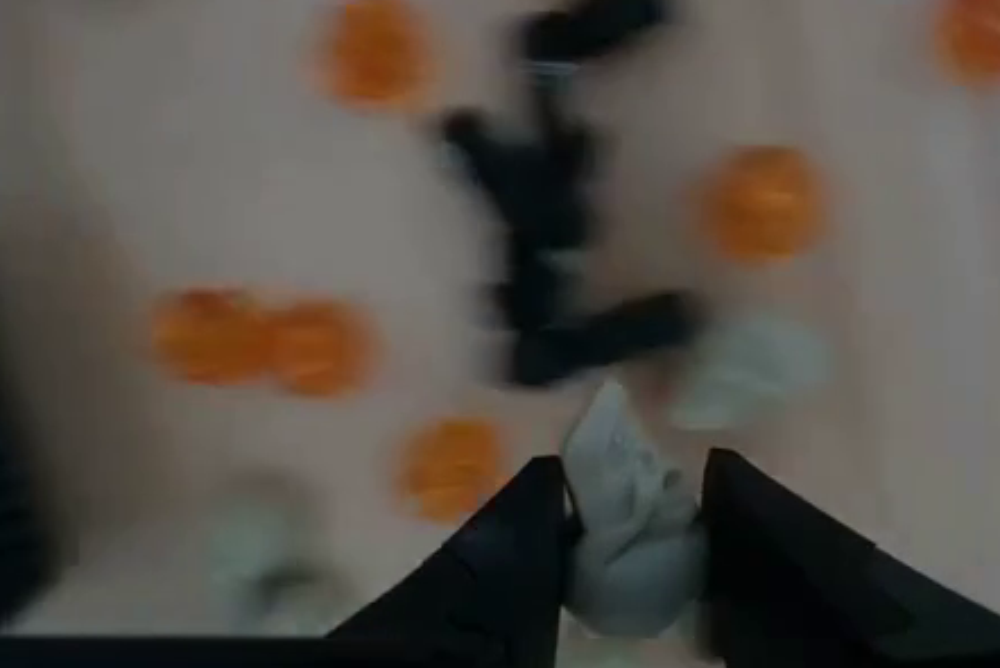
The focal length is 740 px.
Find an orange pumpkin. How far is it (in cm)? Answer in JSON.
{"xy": [211, 324], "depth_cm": 15.9}
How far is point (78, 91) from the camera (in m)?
0.169
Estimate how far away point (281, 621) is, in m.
0.162
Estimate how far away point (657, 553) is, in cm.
9.3
